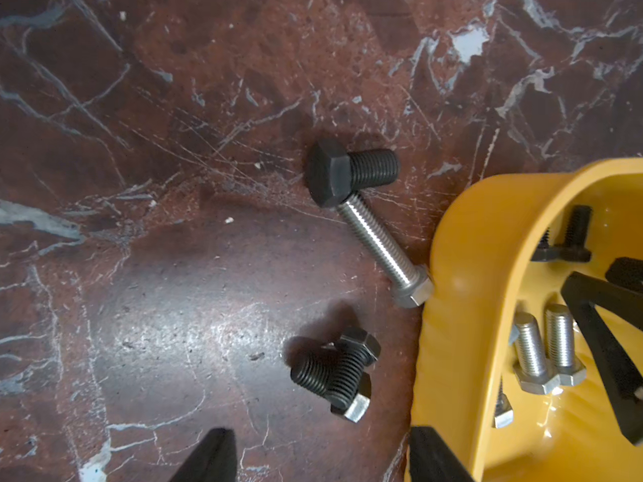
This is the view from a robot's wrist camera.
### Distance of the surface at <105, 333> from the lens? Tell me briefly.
The surface at <105, 333> sits about 14.2 cm away.

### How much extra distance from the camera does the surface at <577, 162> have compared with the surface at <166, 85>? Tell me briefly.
By about 8.4 cm.

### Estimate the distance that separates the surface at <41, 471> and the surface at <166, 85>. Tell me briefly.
Estimated: 16.4 cm.

